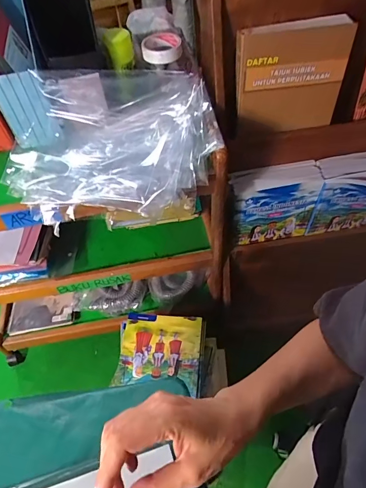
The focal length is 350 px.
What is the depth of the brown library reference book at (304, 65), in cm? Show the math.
Endpoints: (235, 43), (353, 43)
Physical span ~ 23.0 cm
Apparent span = 353 - 235 = 118 px
Distance from the camera = focal length * physical span / apparent span = 350 * 23.0 / 118 = 68.2 cm
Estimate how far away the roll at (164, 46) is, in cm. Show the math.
Endpoints: (141, 48), (182, 48)
Physical span ~ 8.8 cm
Apparent span = 182 - 141 = 41 px
Distance from the camera = focal length * physical span / apparent span = 350 * 8.8 / 41 = 75.1 cm
